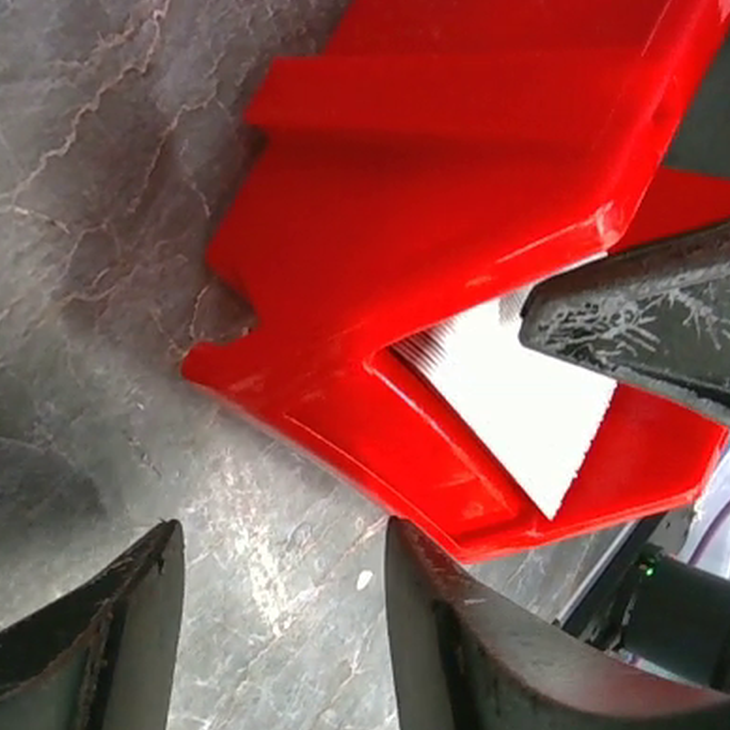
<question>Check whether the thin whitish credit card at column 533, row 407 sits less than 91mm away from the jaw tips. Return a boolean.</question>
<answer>True</answer>
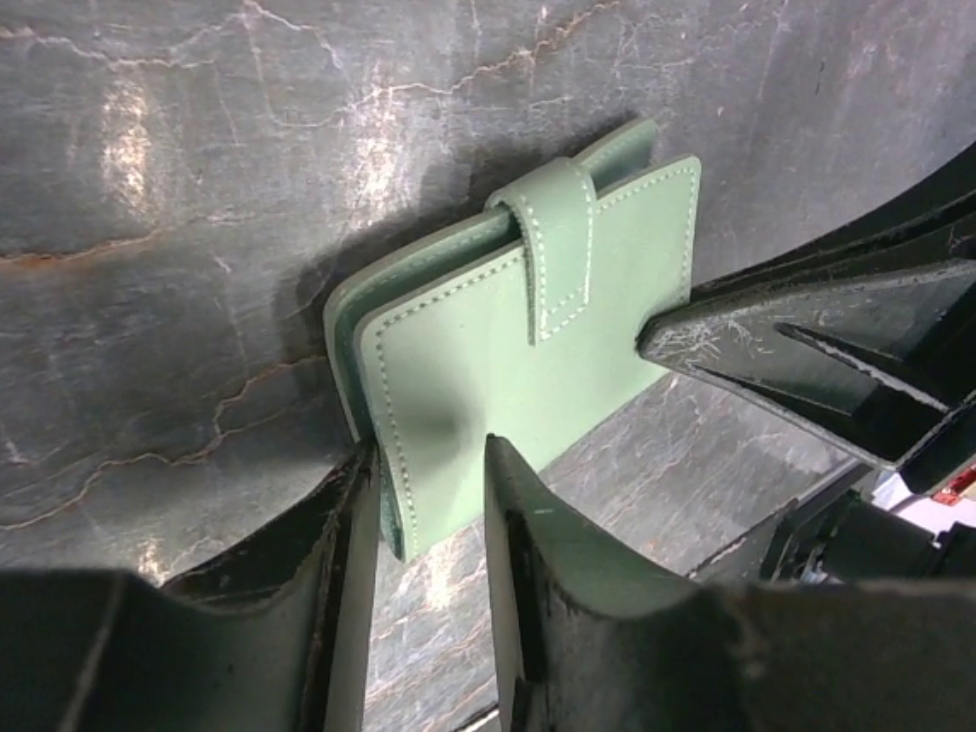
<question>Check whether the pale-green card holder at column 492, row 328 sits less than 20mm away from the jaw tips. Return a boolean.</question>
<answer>False</answer>
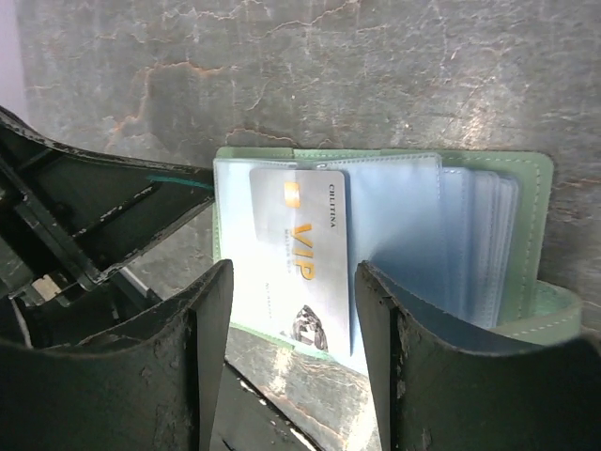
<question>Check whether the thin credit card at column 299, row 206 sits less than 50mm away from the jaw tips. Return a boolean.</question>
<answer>True</answer>
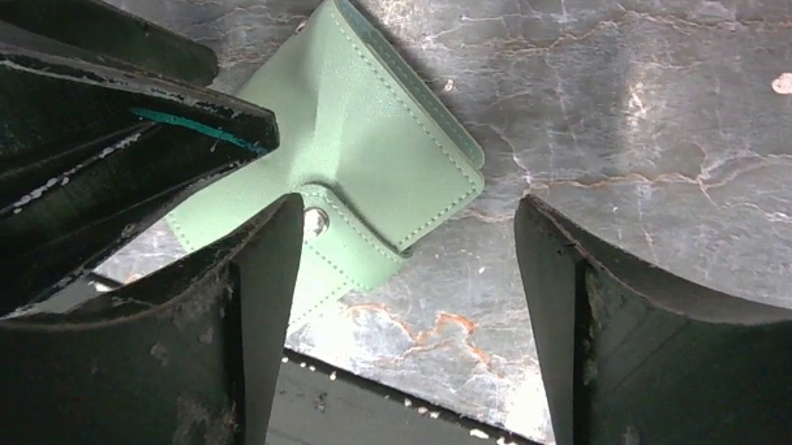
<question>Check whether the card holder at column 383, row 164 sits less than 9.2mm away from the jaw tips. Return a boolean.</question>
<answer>False</answer>
